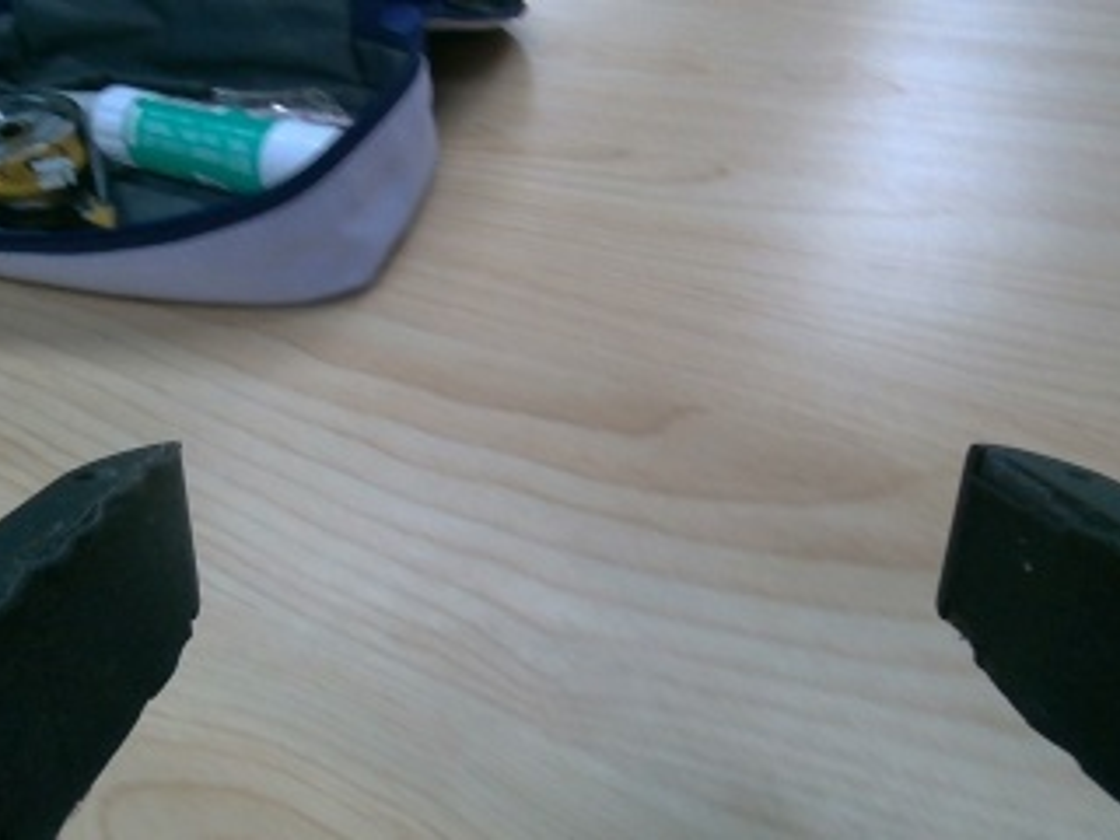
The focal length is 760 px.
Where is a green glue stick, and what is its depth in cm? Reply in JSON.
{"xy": [232, 148], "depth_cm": 22.7}
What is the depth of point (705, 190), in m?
0.24
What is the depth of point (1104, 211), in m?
0.21
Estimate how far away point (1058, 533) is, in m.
0.07
